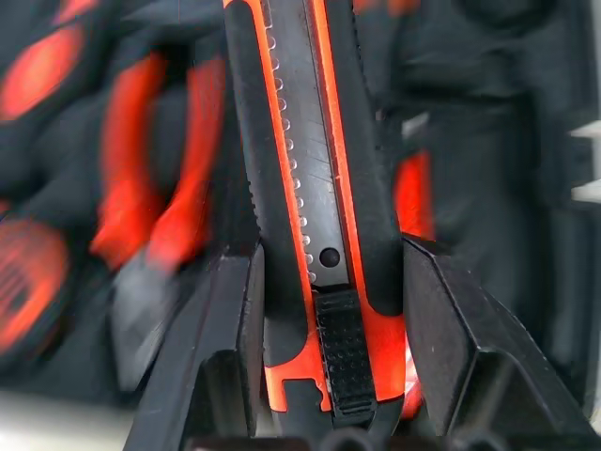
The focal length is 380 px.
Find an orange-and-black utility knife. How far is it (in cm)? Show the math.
Position in the image: (320, 178)
Edges: (259, 223), (394, 208)
Size in pixels = sqrt((394 - 259)^2 + (223 - 208)^2) = 136 px
True size ≈ 3.5 cm
Distance from the camera = focal length * true size / size in pixels = 380 * 3.5 / 136 = 9.8 cm
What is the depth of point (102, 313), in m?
0.147
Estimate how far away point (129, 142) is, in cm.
15.8
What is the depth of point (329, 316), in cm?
9.4
